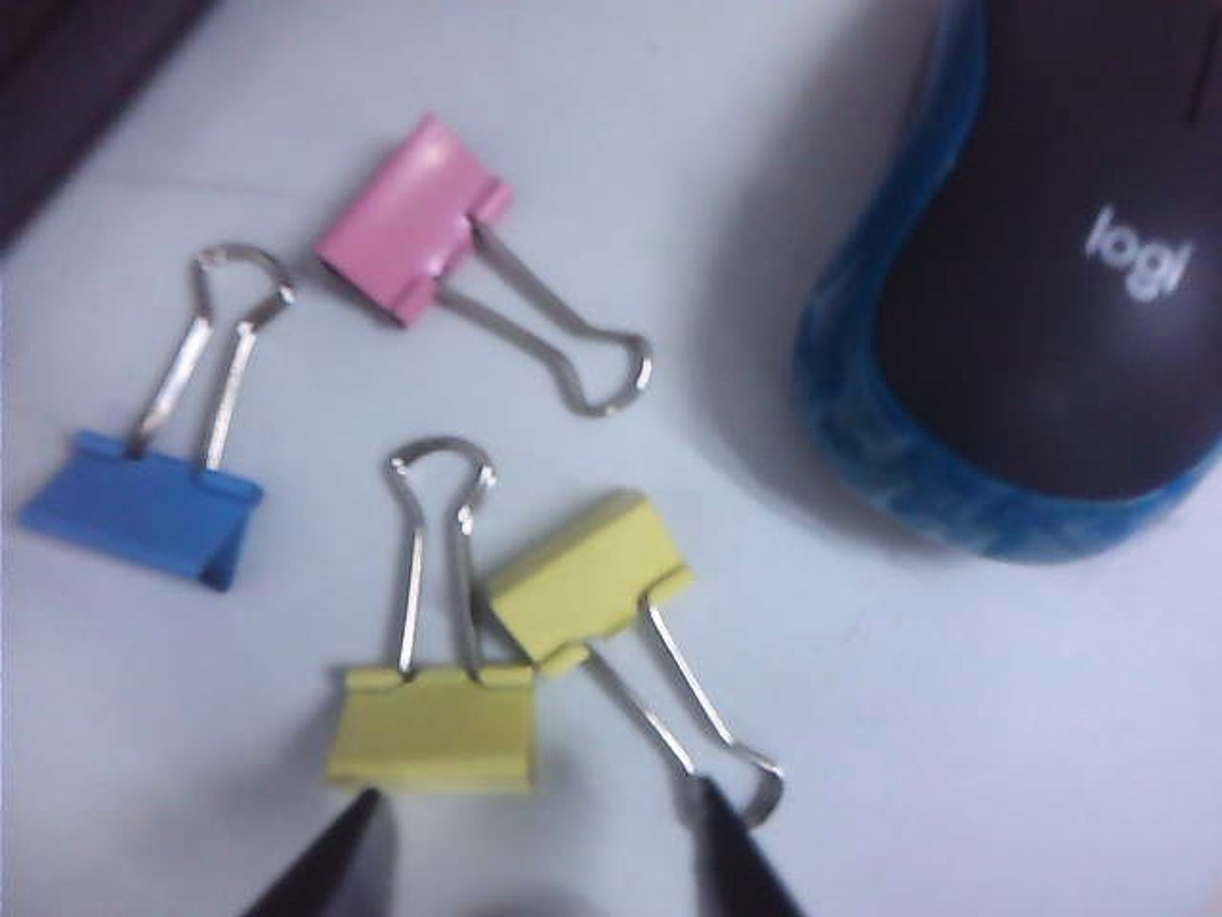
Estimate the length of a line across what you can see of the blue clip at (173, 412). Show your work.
Real size ≈ 4.7 cm
Edges: (123, 556), (232, 244)
Size in pixels = √((232 - 123)² + (556 - 244)²) = 330 px
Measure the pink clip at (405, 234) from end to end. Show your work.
Real size ≈ 2.5 cm
Edges: (359, 289), (472, 157)
Size in pixels = √((472 - 359)² + (289 - 157)²) = 174 px
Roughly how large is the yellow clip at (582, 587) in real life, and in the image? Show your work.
Real size ≈ 2.6 cm
Edges: (512, 636), (666, 530)
Size in pixels = √((666 - 512)² + (636 - 530)²) = 187 px
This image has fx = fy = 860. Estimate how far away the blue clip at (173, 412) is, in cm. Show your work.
Depth = focal length × real size / size in pixels = 860 × 4.7 / 330 = 12.2 cm
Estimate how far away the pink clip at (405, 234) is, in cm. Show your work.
Depth = focal length × real size / size in pixels = 860 × 2.5 / 174 = 12.4 cm
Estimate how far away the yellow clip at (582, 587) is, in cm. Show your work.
Depth = focal length × real size / size in pixels = 860 × 2.6 / 187 = 12.0 cm
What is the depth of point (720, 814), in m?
0.087
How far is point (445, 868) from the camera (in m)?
0.121
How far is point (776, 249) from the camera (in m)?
0.133
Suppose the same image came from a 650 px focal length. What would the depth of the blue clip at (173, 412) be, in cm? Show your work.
Depth = focal length × real size / size in pixels = 650 × 4.7 / 330 = 9.3 cm
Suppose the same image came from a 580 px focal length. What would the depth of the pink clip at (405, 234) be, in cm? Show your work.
Depth = focal length × real size / size in pixels = 580 × 2.5 / 174 = 8.3 cm
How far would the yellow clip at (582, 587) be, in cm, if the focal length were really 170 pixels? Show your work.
Depth = focal length × real size / size in pixels = 170 × 2.6 / 187 = 2.4 cm
